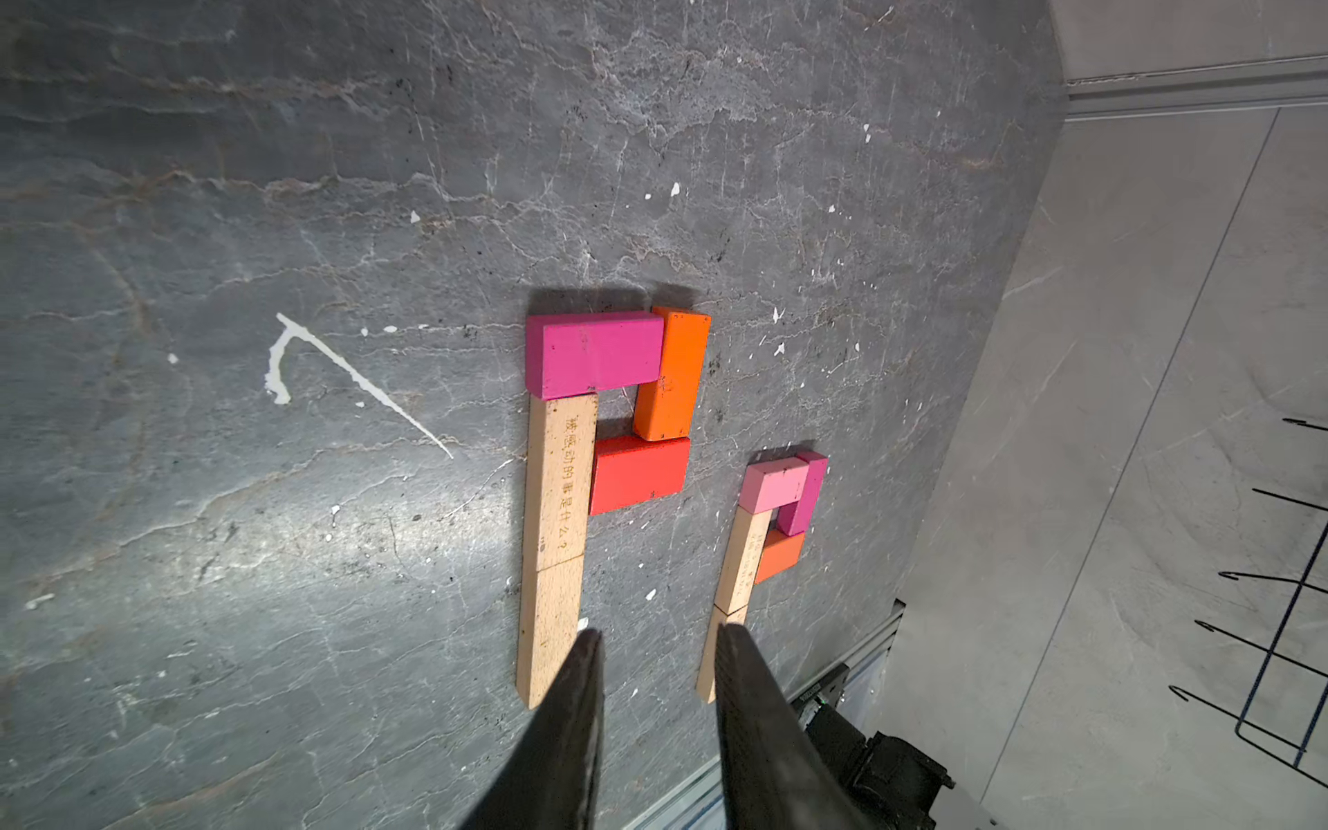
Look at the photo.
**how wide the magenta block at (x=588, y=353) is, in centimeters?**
3.0 centimeters

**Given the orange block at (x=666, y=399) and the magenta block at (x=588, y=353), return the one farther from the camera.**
The orange block

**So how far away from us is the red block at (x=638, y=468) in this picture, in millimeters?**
226 millimeters

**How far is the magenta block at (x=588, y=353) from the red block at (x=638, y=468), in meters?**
0.065 meters

